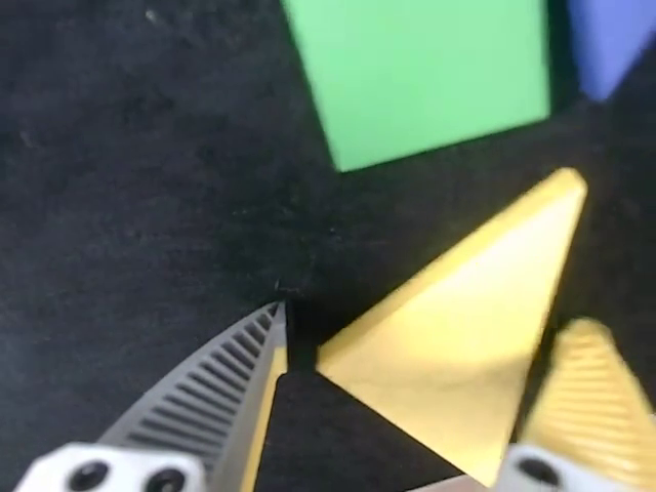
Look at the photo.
pixel (220,203) camera distance (meters): 0.100
the yellow triangle at (461,319) distance to camera (meters): 0.099
pixel (248,335) depth estimate (meters): 0.105
estimated depth of pixel (414,338) (meters): 0.103
shallower of pixel (91,467) and pixel (127,124): pixel (91,467)
pixel (588,244) distance from lens (meters): 0.095
straight-line distance pixel (588,244) to the yellow triangle at (461,319) (meters): 0.030
viewer distance to pixel (445,219) (meters): 0.096
